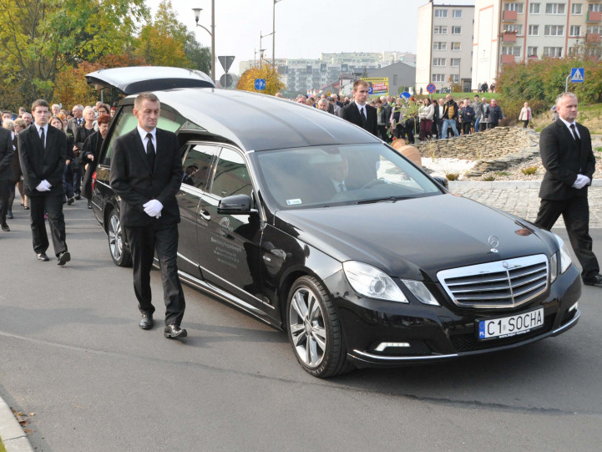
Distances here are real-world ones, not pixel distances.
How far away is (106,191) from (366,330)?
511 centimetres

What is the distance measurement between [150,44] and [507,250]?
189ft

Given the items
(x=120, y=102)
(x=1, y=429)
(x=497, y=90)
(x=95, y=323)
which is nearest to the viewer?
(x=1, y=429)

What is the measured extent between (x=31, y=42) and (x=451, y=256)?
26115 mm

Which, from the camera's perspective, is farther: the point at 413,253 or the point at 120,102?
the point at 120,102

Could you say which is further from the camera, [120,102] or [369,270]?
[120,102]

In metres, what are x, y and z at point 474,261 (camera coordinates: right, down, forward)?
(1.13, 0.23, 4.88)

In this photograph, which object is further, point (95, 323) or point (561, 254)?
point (95, 323)

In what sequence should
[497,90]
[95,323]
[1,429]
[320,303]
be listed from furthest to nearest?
[497,90] > [95,323] > [320,303] > [1,429]

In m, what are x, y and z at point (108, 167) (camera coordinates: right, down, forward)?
(-2.34, -0.71, 8.85)

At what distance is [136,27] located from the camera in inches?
1140

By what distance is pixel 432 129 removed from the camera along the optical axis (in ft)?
98.8

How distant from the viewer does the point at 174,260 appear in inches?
243

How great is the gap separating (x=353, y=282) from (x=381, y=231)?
0.56 meters

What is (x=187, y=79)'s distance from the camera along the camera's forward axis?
20.3 metres

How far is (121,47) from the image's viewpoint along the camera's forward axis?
28.1 metres

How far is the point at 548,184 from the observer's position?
25.3ft

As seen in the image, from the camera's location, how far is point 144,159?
19.9ft

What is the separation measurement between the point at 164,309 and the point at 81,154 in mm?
7199

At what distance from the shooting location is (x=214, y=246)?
20.9ft

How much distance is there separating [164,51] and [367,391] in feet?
191

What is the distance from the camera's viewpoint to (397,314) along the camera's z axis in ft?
15.4

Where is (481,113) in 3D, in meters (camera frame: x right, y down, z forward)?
(7.70, -4.83, 31.92)
